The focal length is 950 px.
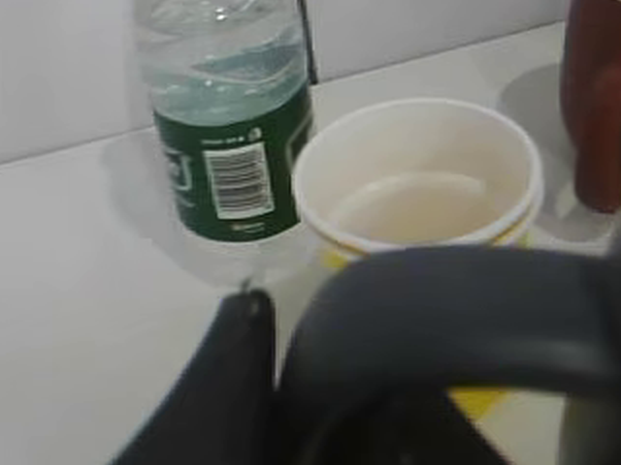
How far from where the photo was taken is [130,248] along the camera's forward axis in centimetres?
39.2

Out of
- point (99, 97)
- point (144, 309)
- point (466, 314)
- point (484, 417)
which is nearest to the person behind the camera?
point (466, 314)

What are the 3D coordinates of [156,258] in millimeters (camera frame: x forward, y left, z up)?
(385, 62, -10)

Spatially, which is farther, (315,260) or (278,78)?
(315,260)

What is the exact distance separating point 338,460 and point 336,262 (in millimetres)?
172

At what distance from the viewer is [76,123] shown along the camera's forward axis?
449 mm

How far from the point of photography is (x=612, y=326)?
0.284 feet

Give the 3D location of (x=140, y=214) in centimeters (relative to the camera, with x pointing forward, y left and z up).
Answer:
(40.9, 7.3, 0.8)

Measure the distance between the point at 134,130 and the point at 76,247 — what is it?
0.276 ft

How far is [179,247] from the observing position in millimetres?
388

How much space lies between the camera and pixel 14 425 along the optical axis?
0.328 meters

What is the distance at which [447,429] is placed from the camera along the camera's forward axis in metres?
0.089

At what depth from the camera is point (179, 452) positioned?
84 mm

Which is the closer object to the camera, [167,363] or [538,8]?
[167,363]

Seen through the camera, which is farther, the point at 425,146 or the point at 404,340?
the point at 425,146

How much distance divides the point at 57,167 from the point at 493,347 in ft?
1.260

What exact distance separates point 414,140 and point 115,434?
5.36 inches

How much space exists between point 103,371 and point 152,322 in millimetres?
26

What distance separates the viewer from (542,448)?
29.6 cm

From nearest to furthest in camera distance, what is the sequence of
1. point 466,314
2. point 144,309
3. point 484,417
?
point 466,314, point 484,417, point 144,309

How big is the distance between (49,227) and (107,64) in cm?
8.2

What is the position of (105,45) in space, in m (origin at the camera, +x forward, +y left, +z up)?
(0.429, 0.094, 0.085)

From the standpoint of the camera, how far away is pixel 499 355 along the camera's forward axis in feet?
0.282
